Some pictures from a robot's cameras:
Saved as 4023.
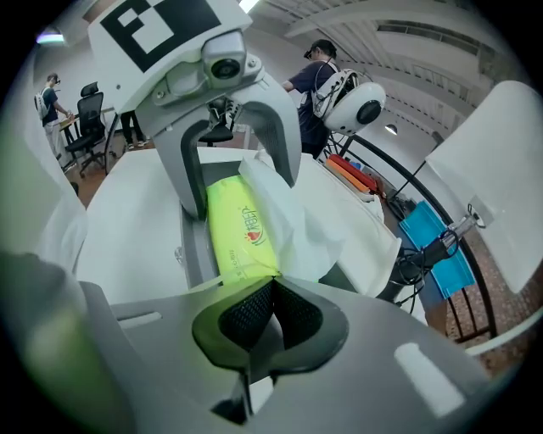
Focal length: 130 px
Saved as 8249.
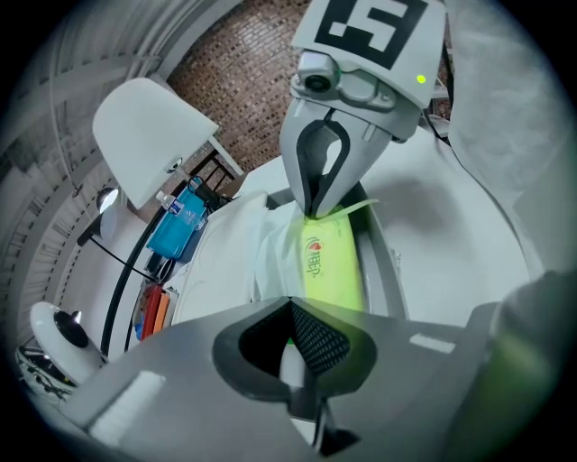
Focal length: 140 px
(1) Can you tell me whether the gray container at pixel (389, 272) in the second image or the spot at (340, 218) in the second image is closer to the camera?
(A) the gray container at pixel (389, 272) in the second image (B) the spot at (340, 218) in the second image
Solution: A
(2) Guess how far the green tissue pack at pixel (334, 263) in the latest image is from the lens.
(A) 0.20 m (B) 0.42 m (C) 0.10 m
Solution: C
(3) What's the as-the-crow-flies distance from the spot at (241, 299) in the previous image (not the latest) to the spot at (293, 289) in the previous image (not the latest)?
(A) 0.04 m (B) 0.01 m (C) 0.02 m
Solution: A
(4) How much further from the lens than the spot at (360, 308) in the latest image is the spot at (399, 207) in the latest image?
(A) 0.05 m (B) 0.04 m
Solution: A
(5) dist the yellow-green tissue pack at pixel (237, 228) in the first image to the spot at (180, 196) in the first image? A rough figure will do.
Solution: 0.06 m
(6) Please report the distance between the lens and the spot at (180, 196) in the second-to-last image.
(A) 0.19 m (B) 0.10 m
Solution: B
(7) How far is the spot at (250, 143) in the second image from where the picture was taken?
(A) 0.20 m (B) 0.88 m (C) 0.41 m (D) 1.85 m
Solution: D
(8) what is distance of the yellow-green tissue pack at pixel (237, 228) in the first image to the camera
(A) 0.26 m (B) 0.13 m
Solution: B
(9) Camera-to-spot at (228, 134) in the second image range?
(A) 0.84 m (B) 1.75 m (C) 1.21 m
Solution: B
